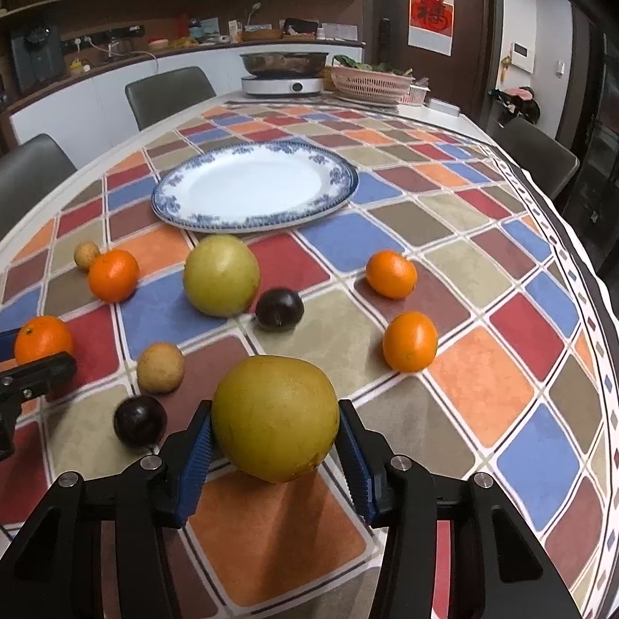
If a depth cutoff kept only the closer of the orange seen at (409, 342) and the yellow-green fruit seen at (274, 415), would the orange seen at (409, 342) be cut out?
yes
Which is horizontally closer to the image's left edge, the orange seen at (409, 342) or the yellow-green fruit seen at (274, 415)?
the yellow-green fruit
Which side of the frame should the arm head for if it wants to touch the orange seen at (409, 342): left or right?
right
